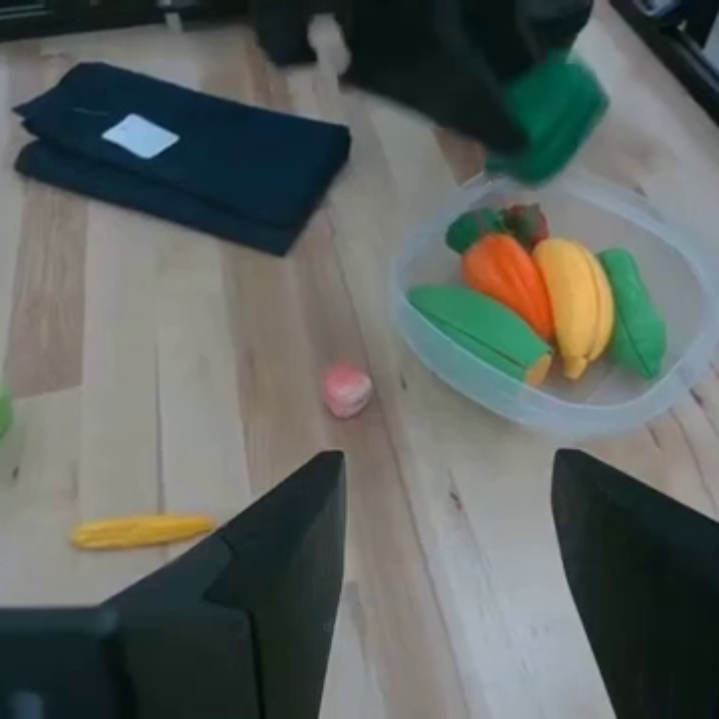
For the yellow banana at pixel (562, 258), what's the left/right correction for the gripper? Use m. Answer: right: 0.088
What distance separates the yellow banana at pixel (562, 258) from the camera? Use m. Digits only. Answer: 0.379
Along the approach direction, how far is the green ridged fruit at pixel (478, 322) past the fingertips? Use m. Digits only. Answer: 0.234
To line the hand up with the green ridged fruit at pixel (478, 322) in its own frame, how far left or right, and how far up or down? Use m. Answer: right: 0.035, down: 0.044
